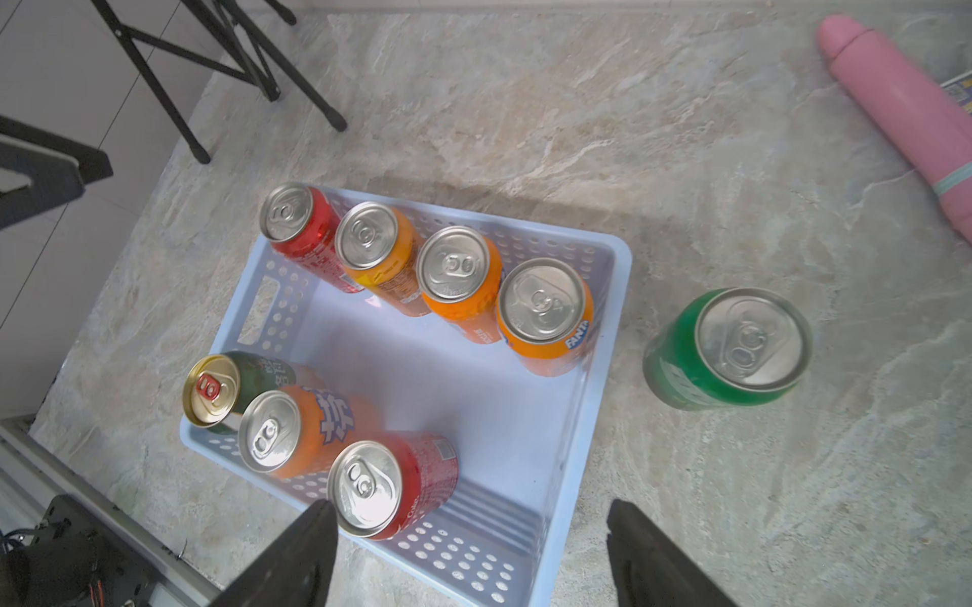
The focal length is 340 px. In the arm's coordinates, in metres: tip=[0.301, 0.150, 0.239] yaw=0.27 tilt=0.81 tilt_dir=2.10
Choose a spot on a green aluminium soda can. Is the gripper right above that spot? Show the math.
Green aluminium soda can: pixel (730, 355)
Where the gripper would land: (539, 465)
Gap right in the image: about 0.116 m
Gap up in the image: about 0.061 m
Image right, in the arm's axes = (cos(yaw), sin(yaw)) = (cos(0.27), sin(0.27)) = (0.964, 0.267)
Image up, in the arm's axes = (-sin(yaw), cos(yaw)) = (-0.267, 0.964)
Move = gap right * image right + gap up * image up = 0.116 * (0.964, 0.267) + 0.061 * (-0.267, 0.964) = (0.096, 0.090) m
Target = tip + move = (0.301, 0.150) + (0.096, 0.090) = (0.397, 0.240) m
Length of the move = sqrt(0.096^2 + 0.090^2) = 0.132 m
Lined up (within 0.02 m)? 0.132 >= 0.02, so no
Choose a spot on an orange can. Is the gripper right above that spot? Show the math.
Orange can: pixel (460, 262)
Where the gripper would land: (539, 465)
Gap right in the image: about -0.038 m
Gap up in the image: about 0.131 m
Image right, in the arm's axes = (cos(yaw), sin(yaw)) = (cos(0.27), sin(0.27)) = (0.964, 0.267)
Image up, in the arm's axes = (-sin(yaw), cos(yaw)) = (-0.267, 0.964)
Move = gap right * image right + gap up * image up = -0.038 * (0.964, 0.267) + 0.131 * (-0.267, 0.964) = (-0.072, 0.116) m
Target = tip + move = (0.301, 0.150) + (-0.072, 0.116) = (0.229, 0.266) m
Length of the move = sqrt((-0.072)^2 + 0.116^2) = 0.137 m
Lined up (within 0.02 m)? 0.137 >= 0.02, so no
